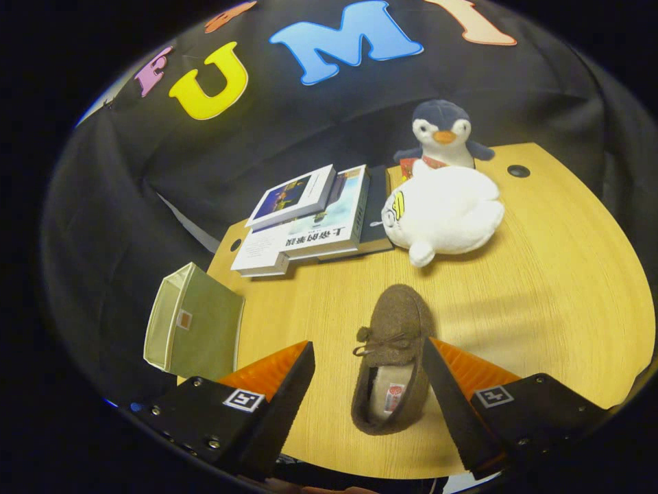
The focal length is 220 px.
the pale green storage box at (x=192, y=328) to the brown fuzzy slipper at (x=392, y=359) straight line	381 mm
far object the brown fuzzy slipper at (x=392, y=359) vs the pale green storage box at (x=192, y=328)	the pale green storage box
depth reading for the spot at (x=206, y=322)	404 mm
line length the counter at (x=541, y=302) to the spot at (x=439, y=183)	252 mm
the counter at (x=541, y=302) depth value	199 mm
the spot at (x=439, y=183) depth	279 mm
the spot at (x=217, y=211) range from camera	935 mm
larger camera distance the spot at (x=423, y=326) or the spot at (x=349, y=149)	the spot at (x=349, y=149)
